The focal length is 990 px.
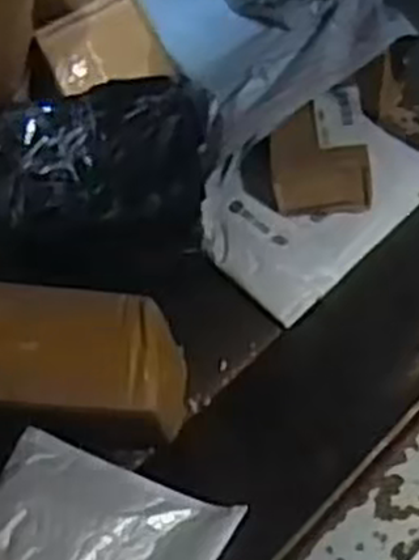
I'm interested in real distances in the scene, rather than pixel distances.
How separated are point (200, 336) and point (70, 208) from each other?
172 millimetres

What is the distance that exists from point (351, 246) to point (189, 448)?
22.7cm

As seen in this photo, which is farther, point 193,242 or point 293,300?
point 293,300

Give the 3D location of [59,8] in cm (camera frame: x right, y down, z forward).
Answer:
(-11.5, -21.0, 79.6)

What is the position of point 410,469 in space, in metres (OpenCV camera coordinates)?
(0.126, 0.118, 0.603)

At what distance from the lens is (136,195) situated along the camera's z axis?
685mm

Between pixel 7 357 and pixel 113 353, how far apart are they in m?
0.07

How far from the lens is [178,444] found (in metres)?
0.75

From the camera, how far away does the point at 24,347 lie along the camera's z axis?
27.03 inches

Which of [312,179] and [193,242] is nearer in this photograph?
[193,242]

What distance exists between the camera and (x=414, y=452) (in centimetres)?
60.9

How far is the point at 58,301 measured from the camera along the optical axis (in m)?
0.70

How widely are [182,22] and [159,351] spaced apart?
0.29m

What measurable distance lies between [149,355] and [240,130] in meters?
0.19

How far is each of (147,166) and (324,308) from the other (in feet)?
0.69

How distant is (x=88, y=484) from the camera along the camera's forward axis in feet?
2.13

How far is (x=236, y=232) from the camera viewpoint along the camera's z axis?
2.772 feet

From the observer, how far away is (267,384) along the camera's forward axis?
2.509 ft

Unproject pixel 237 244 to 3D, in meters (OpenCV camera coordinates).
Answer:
(0.024, -0.030, 0.838)

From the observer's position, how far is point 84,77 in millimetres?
763
